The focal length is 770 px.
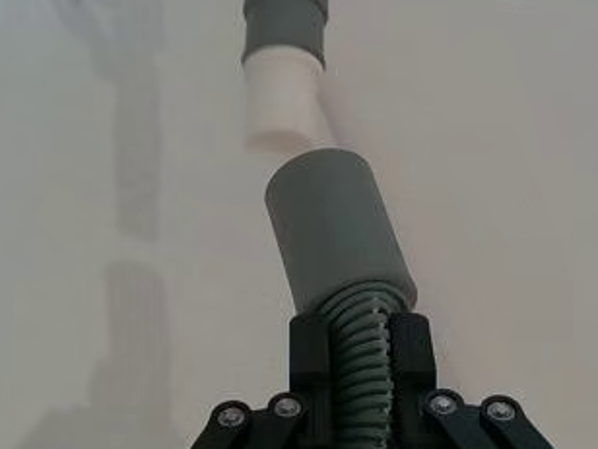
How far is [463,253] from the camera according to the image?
453 mm

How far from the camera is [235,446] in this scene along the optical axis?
0.145 meters

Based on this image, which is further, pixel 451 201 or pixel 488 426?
pixel 451 201

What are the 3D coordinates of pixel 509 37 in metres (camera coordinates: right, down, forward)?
(0.136, -0.120, 0.490)

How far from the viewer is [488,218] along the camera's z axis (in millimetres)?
459

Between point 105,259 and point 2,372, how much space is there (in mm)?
68

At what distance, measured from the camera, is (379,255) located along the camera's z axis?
16.7 centimetres

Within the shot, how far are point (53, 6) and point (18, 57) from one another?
46 mm

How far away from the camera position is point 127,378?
29.4cm

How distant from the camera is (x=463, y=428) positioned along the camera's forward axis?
0.139 m

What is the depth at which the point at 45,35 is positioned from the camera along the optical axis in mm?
365

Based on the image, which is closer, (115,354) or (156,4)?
(115,354)

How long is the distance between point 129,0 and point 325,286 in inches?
11.96

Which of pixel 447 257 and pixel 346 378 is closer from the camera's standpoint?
pixel 346 378

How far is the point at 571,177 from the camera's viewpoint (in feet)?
1.518

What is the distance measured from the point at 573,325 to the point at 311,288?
1.039 feet

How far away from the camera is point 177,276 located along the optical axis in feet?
1.109

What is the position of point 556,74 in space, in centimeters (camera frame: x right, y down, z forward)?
(16.4, -9.5, 48.2)

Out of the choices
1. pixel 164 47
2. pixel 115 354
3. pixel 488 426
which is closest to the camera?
pixel 488 426

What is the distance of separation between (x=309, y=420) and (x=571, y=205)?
35.3cm

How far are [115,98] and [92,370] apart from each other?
0.145m

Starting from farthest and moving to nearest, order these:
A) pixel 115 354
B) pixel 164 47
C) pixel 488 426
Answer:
pixel 164 47, pixel 115 354, pixel 488 426

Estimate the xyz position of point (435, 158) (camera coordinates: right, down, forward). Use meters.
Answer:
(0.085, -0.041, 0.471)
